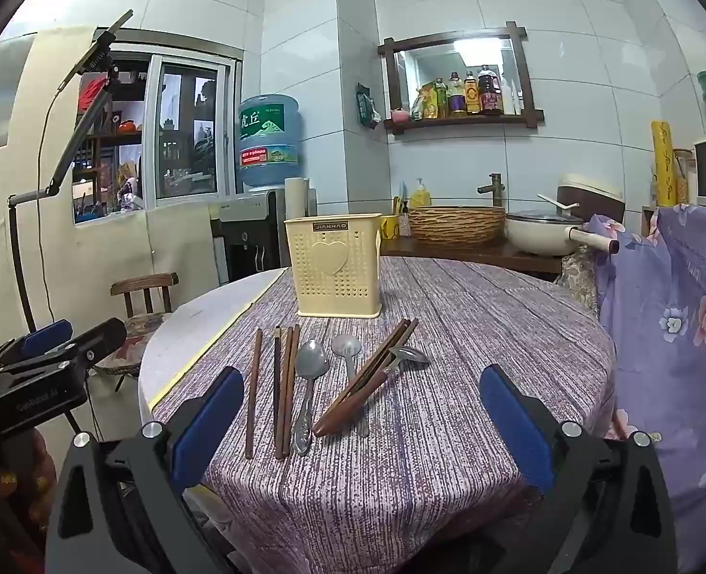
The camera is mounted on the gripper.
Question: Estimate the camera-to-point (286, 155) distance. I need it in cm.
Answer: 105.9 cm

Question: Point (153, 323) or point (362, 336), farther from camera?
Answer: point (153, 323)

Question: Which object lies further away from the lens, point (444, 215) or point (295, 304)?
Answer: point (444, 215)

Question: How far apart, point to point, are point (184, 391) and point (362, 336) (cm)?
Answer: 23.7 cm

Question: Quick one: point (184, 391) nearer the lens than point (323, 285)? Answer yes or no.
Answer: yes

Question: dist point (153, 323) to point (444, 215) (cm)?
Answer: 98.4 cm

